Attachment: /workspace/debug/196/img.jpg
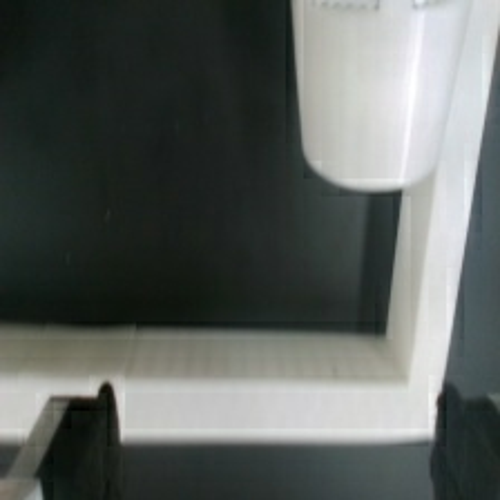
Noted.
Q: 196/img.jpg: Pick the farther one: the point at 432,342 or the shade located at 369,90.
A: the point at 432,342
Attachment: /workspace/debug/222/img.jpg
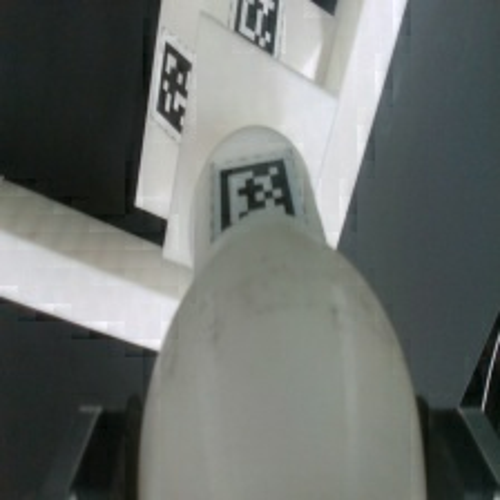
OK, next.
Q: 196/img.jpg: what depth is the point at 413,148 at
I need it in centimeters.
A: 13.2 cm
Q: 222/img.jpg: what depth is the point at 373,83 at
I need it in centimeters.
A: 17.7 cm
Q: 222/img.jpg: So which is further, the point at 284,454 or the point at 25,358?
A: the point at 25,358
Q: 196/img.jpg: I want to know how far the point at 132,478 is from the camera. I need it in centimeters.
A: 22.5 cm
